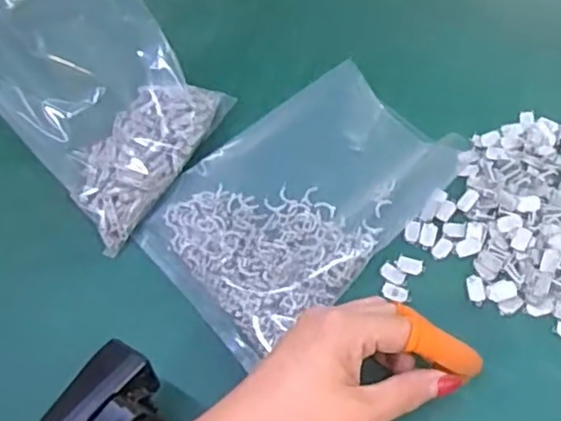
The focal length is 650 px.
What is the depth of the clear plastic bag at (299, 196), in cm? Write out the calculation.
Endpoints: (222, 343), (457, 143)
True size ≈ 20.5 cm
Size in pixels = sqrt((457 - 222)^2 + (343 - 143)^2) = 309 px
Depth = focal length * true size / size in pixels = 650 * 20.5 / 309 = 43.1 cm
